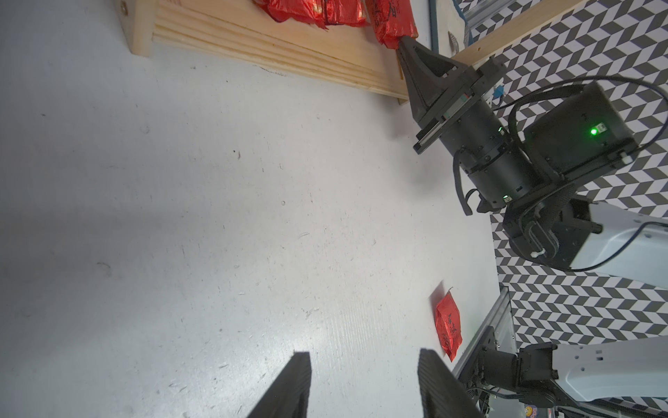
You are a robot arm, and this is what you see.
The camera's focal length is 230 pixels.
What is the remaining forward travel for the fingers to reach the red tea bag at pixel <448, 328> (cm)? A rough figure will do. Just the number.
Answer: 20
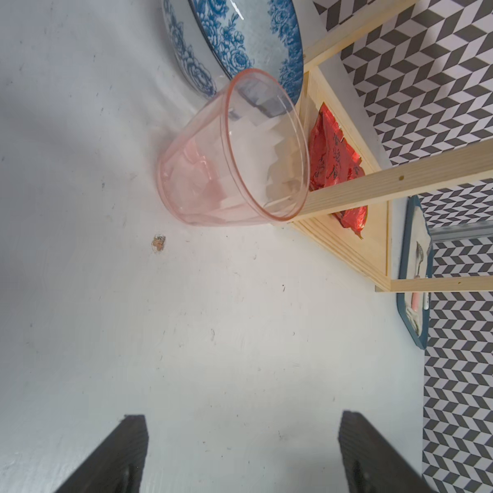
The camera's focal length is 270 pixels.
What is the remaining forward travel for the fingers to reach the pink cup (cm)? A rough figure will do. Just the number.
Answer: 7
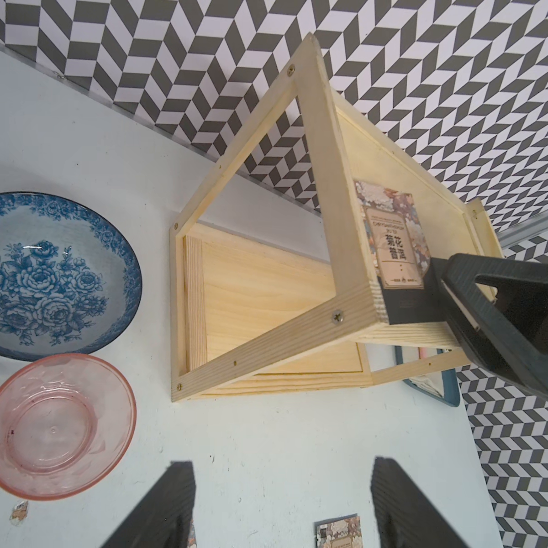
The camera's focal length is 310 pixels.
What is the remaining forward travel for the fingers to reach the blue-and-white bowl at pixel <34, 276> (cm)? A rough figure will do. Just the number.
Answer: 16
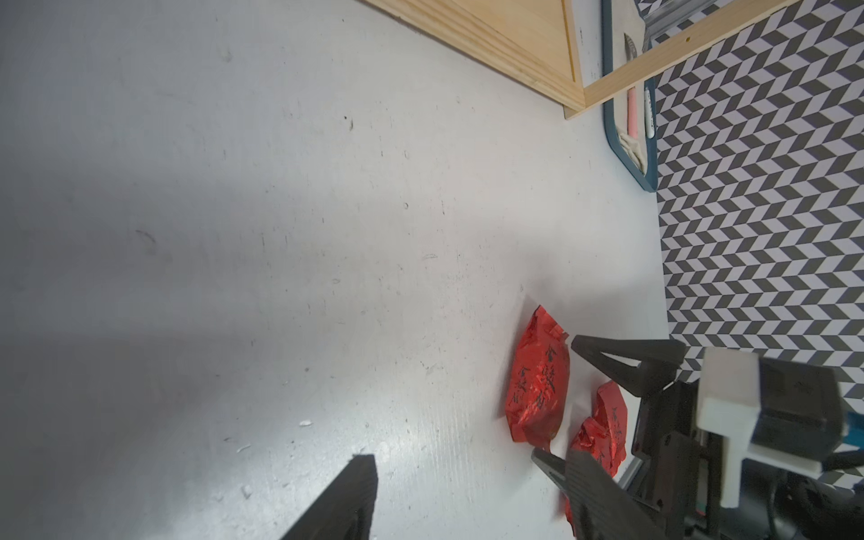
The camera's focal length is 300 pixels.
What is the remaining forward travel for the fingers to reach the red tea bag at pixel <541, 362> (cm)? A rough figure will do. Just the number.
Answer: 12
